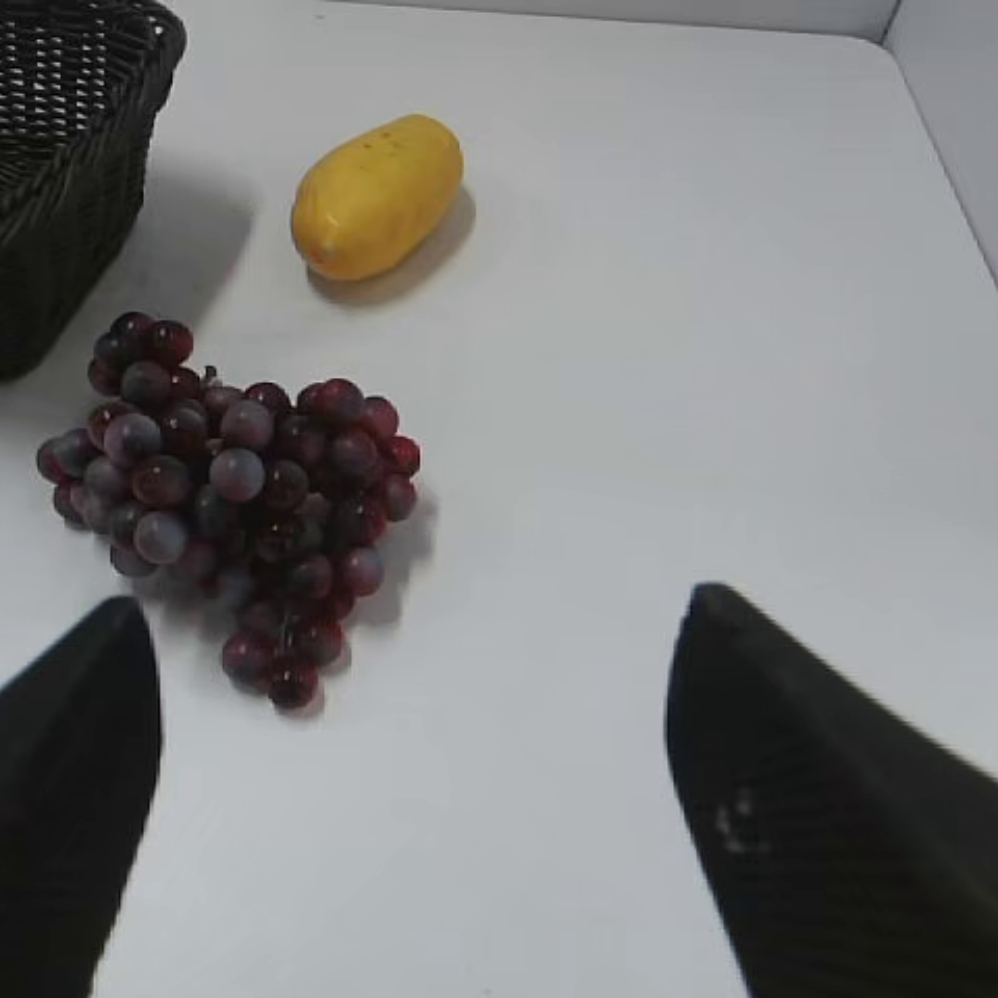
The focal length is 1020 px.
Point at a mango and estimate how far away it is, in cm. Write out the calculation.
Position in the image: (375, 194)
Edge pixels: (330, 149), (423, 242)
Span in pixels = √((423 - 330)² + (242 - 149)²) = 132 px
Physical span ≈ 6.3 cm
Depth = focal length × physical span / span in pixels = 1020 × 6.3 / 132 = 48.7 cm
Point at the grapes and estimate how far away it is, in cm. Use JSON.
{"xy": [229, 489], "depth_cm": 34.1}
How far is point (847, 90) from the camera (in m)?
0.620
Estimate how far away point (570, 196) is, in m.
0.549
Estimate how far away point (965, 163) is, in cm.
55.3
